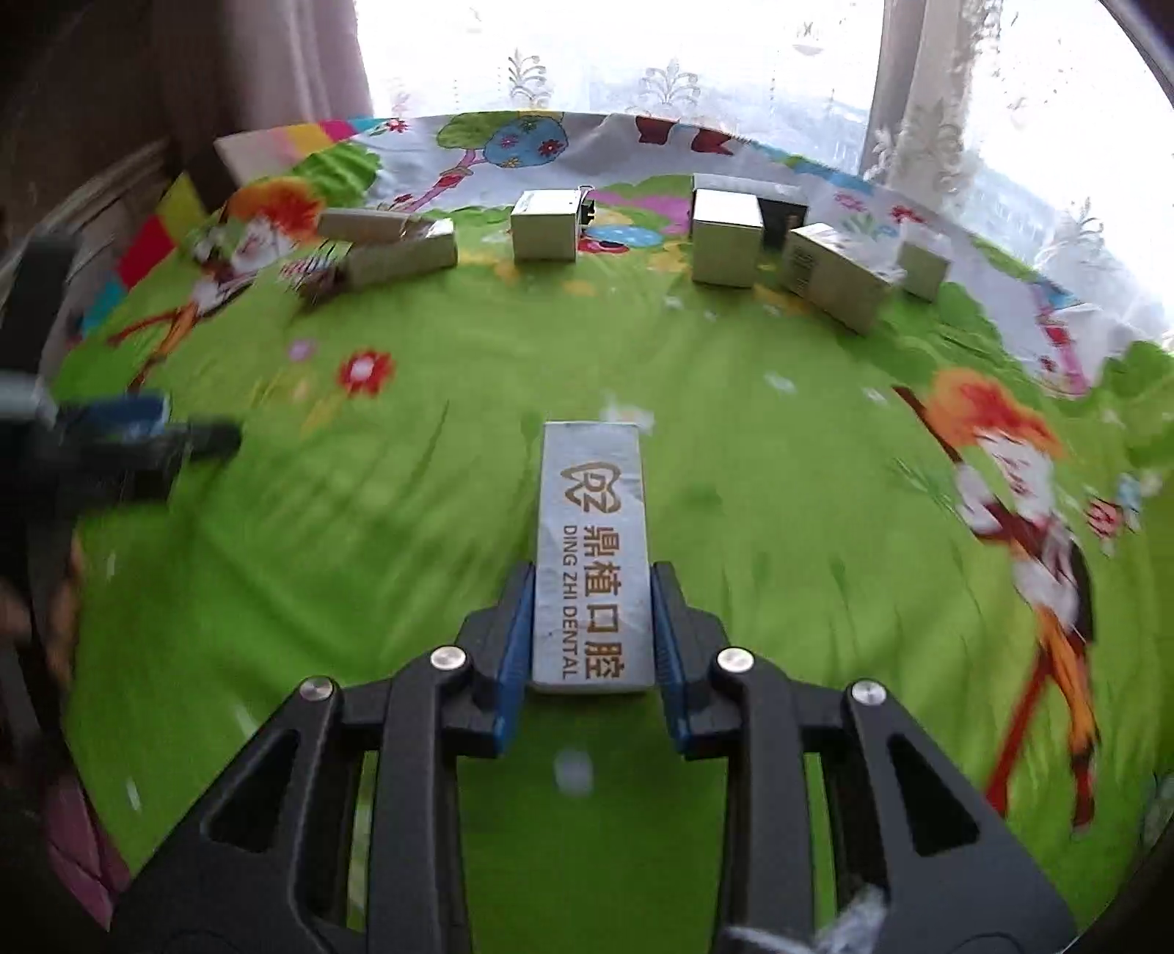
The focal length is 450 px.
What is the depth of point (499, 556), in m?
0.135
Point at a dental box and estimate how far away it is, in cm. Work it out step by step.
Location: (593, 544)
Edges: (535, 557), (648, 557)
Apparent size = 648 - 535 = 113 px
True size ≈ 2.8 cm
Depth = focal length · true size / apparent size = 450 · 2.8 / 113 = 11.2 cm
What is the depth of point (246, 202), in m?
0.286
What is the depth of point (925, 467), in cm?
15.9
